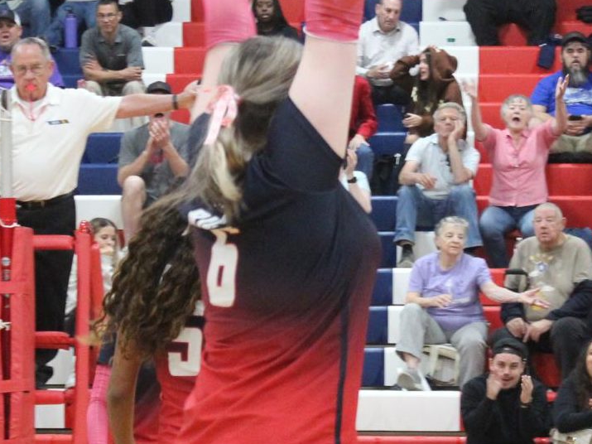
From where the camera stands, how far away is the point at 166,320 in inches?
177

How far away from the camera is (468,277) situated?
11.0 metres

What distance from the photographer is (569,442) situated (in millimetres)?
9878

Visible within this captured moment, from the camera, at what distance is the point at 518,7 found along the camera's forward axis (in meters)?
14.7

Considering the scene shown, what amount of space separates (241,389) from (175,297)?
160cm

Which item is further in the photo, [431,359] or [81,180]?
[81,180]

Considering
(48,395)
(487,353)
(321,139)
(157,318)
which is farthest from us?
(487,353)

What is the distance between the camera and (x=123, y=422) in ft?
15.4

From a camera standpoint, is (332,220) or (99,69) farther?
(99,69)

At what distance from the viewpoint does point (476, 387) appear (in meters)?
10.1

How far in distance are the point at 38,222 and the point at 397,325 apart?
3542mm

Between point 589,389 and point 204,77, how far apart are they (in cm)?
708

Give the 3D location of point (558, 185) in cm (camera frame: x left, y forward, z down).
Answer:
(-225, 1280, -32)

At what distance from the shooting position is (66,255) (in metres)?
8.67

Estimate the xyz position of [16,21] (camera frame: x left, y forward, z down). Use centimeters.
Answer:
(257, 1405, -185)

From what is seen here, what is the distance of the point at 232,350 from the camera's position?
2898mm

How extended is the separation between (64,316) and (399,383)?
290 centimetres

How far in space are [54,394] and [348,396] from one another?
5.64 m

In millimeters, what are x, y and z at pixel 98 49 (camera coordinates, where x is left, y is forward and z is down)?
(1792, 13877, -1575)

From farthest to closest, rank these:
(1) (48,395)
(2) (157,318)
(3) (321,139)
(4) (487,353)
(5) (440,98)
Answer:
1. (5) (440,98)
2. (4) (487,353)
3. (1) (48,395)
4. (2) (157,318)
5. (3) (321,139)

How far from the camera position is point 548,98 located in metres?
13.2

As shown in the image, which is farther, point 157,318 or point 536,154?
point 536,154

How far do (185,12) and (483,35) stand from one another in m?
3.13
